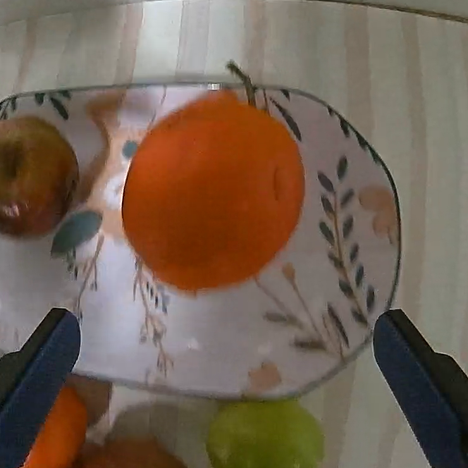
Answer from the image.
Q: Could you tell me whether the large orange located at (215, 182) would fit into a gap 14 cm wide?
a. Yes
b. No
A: a.
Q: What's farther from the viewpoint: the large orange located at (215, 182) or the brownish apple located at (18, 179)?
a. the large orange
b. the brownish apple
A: b.
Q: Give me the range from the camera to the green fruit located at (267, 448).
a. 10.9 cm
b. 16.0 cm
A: b.
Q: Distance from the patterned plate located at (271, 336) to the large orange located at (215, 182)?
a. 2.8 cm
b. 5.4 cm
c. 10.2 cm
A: c.
